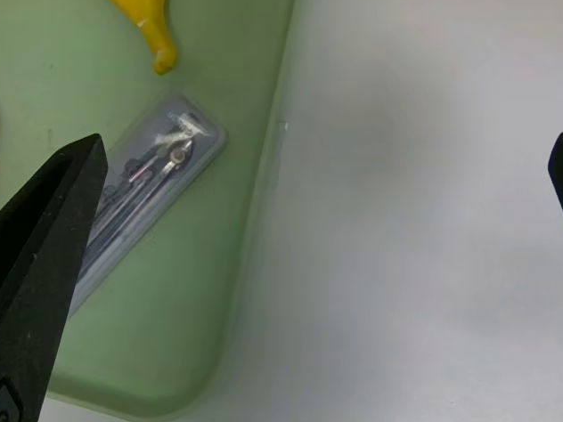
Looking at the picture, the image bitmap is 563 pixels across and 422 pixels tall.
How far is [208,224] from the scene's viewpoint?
26.2 cm

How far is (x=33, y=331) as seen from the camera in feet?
0.276

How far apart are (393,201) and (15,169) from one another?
17.9 centimetres

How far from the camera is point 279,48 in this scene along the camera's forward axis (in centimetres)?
26.1

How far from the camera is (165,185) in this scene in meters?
0.253

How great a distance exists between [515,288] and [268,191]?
11.3 centimetres

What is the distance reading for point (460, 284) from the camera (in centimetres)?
24.9

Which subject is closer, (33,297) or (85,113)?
(33,297)

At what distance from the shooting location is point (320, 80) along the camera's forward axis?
0.260 m

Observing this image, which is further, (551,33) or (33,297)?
(551,33)

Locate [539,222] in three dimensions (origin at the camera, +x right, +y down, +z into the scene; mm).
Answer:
(109, 4, 245)

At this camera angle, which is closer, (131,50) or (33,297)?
(33,297)

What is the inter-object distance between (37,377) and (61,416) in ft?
0.681

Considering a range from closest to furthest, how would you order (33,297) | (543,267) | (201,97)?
(33,297), (543,267), (201,97)

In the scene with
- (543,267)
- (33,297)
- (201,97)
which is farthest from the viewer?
(201,97)

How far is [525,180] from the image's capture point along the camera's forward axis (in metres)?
0.247

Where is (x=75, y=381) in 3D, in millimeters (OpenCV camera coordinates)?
(-95, 78, 268)

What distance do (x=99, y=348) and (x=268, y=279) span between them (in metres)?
0.084

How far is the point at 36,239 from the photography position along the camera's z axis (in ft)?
0.286

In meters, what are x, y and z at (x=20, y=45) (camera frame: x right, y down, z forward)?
(-0.129, -0.082, 0.279)

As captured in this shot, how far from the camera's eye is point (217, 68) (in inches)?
10.42

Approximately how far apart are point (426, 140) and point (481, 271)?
0.061 meters

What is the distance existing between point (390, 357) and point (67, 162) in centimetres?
18.3
